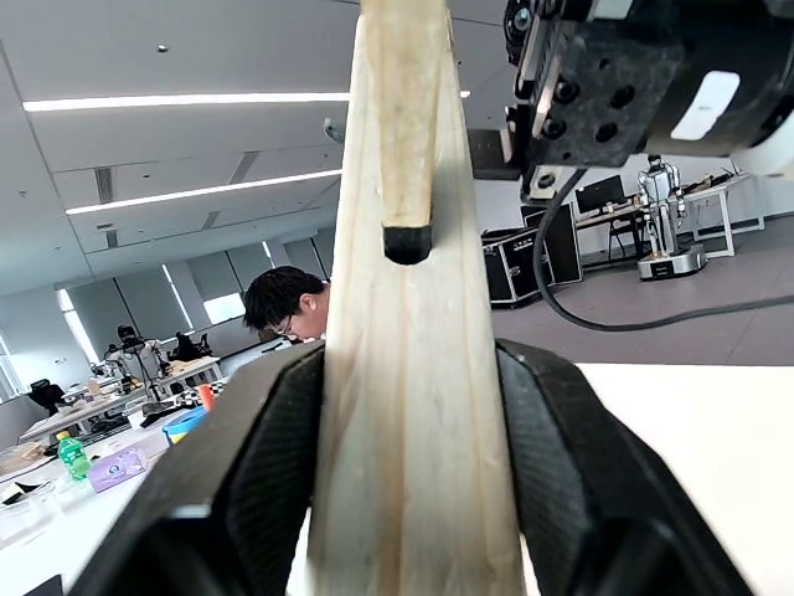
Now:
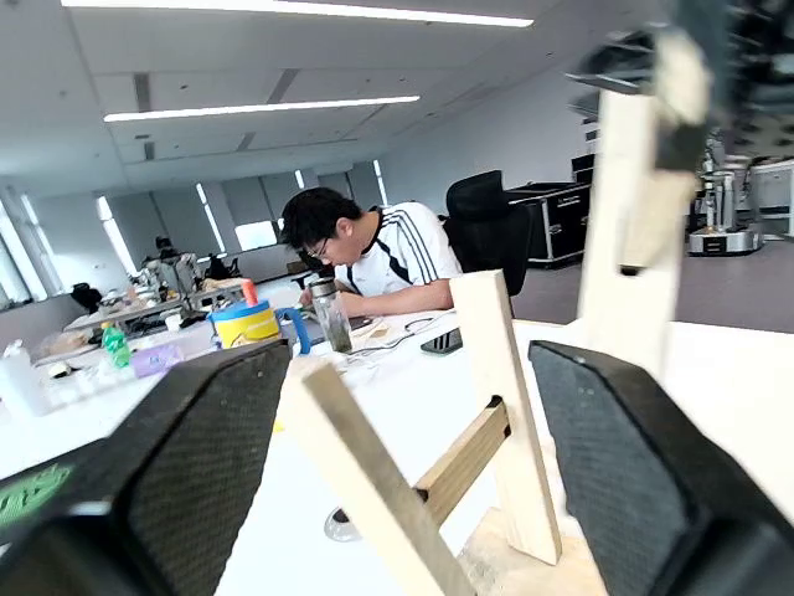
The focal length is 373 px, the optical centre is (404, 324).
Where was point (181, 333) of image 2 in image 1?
[144, 432]
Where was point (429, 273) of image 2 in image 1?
hidden
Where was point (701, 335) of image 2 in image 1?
[660, 380]
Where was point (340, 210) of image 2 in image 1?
[303, 286]
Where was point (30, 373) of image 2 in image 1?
out of view
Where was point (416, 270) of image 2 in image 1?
hidden
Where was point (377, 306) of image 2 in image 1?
hidden
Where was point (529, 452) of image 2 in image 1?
hidden
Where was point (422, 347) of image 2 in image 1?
hidden
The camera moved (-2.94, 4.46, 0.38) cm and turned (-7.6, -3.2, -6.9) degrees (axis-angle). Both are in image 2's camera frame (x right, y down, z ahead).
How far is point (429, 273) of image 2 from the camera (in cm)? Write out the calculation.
Match in image 1: hidden, so can't triangulate
Depth ≈ 108.1 cm
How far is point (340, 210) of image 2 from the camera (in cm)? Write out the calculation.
Match in image 1: (303, 286)
Lens distortion: small
Corrected for the turn = (303, 286) rotated by (7.6, 3.2, 6.9) degrees = (331, 225)
Parallax in y = 225 - 210 = 15 px
Pixels from centre = 225 - 324 = -99 px
Depth = (focal length · move down - pixels from centre · move ahead) / parallax = (373 · 4.46 - (-99) · 0.38) / 15 = (1663.58 - (-37.62)) / 15 = 1701.2 / 15 = 113.4 cm
